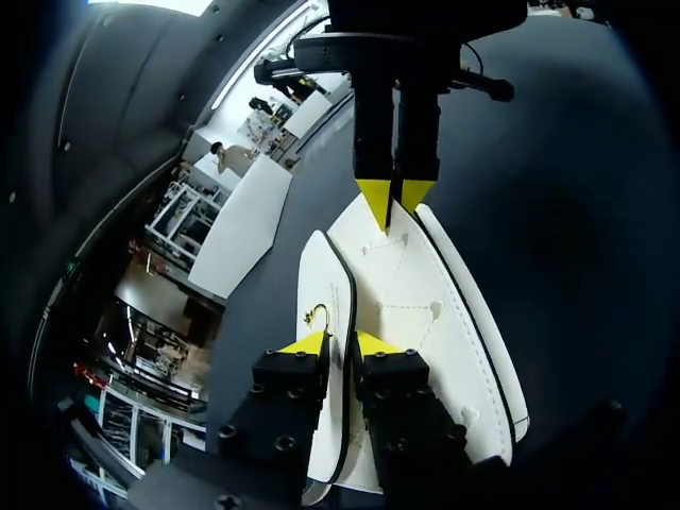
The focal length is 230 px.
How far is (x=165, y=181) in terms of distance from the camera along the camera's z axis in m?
3.68

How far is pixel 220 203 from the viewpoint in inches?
159.94

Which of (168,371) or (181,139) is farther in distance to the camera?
(181,139)

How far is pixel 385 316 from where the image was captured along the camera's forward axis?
0.12m

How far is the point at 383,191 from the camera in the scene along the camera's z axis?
0.445 feet

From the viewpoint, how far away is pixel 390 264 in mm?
135

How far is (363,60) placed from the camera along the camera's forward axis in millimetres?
86

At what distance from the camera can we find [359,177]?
0.13 metres

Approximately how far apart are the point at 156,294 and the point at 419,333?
15.514ft

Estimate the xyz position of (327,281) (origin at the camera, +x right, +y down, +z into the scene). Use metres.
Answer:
(-0.009, 0.020, 0.163)

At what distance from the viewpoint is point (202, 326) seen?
3.65 metres

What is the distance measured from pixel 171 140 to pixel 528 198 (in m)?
5.94

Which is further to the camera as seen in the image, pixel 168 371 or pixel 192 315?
pixel 192 315

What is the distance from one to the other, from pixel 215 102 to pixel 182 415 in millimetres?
6201

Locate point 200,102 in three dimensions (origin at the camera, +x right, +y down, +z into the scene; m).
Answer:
(-3.240, -3.498, 3.591)

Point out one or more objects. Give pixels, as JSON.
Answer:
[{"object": "small gold-coloured ring", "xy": [317, 313]}]

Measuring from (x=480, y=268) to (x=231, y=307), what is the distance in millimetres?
609

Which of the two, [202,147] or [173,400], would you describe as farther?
[202,147]
